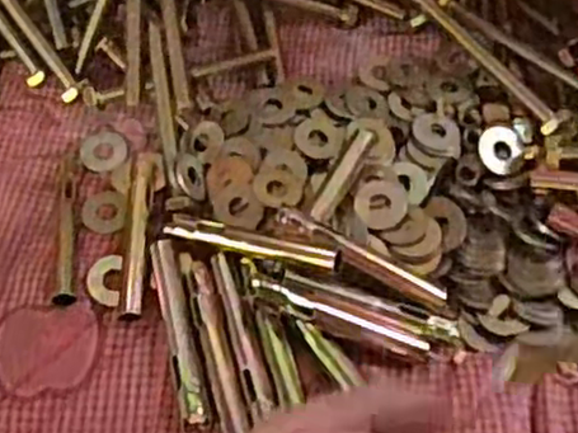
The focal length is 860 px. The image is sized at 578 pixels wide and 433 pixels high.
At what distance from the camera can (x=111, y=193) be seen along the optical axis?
0.340m

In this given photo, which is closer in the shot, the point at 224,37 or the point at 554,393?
the point at 554,393

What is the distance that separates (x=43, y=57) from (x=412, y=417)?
213mm

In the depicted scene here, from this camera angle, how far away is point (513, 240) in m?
0.329

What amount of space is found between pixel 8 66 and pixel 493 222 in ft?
0.714

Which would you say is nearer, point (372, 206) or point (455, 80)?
point (372, 206)

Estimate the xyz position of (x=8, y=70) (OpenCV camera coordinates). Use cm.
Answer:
(-12.5, -6.5, 37.2)

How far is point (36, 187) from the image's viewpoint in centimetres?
34.2

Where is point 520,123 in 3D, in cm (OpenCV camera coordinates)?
(9.4, -3.8, 35.4)

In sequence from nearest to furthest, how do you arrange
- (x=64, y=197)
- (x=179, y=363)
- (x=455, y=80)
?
(x=179, y=363) → (x=64, y=197) → (x=455, y=80)

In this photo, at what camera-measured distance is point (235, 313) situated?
1.017ft

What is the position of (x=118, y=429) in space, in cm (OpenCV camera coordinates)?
(-5.8, 7.1, 30.0)

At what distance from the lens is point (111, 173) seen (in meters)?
0.349

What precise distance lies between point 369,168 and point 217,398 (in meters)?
0.107

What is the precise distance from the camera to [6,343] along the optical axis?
12.12 inches

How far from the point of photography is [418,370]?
0.311 metres

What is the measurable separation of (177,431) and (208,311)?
40 mm

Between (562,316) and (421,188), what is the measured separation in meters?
0.068

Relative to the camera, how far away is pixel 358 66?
37.7 centimetres

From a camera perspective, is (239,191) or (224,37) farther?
(224,37)

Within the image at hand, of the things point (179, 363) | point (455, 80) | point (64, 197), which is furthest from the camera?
point (455, 80)

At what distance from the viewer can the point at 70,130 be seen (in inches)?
14.12
